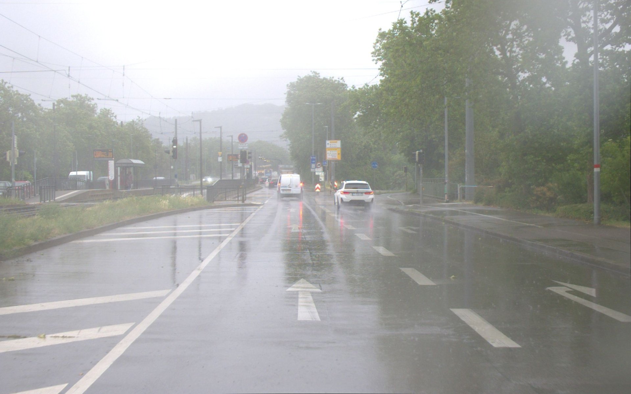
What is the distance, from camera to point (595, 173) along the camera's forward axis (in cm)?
3884

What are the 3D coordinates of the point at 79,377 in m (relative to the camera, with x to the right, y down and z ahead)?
(-1.77, 1.39, 8.53)

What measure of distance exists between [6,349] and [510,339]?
4740 mm

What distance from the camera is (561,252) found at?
2314 cm

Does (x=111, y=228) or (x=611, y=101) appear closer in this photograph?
(x=111, y=228)

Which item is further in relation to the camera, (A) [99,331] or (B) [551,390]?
(A) [99,331]

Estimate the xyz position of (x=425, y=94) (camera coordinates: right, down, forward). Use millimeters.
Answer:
(4600, -4052, 46375)

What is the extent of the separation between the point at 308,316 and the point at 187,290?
10.6 ft

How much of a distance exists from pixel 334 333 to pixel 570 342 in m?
2.28

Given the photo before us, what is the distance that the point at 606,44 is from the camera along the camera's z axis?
32.5 m

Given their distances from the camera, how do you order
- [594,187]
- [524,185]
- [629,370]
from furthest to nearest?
[524,185]
[594,187]
[629,370]

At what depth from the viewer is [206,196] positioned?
52380 mm

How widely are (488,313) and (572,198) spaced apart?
28.1 m

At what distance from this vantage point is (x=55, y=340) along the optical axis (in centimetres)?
1050

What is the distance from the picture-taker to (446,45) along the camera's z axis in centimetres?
3824

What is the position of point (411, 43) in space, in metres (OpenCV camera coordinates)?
(3.98, -6.02, 45.65)

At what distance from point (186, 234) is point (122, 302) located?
47.3 feet

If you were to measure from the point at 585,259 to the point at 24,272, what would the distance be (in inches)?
414

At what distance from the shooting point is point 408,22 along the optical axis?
45767mm

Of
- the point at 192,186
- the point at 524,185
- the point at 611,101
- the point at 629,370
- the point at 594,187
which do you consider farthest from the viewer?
the point at 192,186

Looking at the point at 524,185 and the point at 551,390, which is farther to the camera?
the point at 524,185

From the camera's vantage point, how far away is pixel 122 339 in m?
10.7

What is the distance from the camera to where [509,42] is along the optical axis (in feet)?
149
